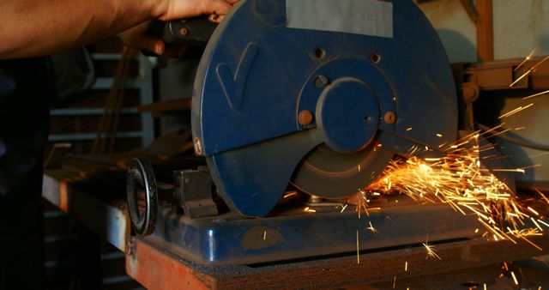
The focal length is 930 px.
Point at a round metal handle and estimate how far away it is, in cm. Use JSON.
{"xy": [150, 192], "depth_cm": 133.5}
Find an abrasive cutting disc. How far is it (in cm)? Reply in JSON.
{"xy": [340, 171], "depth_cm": 142.2}
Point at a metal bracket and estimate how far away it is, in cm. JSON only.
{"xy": [194, 192], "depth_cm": 137.1}
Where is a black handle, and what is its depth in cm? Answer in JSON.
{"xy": [184, 31], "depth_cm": 146.4}
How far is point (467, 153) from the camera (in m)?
1.528
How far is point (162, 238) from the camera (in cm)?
142.6
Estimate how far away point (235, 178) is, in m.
1.330
